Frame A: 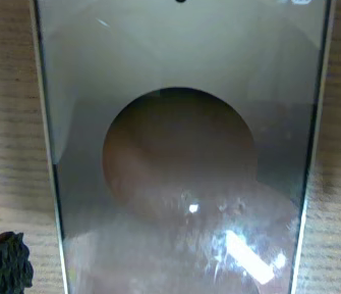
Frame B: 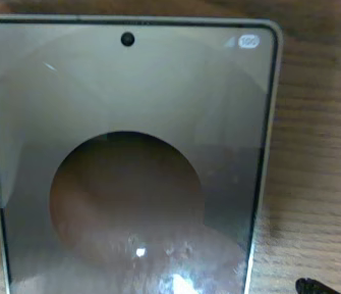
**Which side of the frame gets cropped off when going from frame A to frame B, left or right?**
left

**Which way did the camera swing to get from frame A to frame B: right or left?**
right

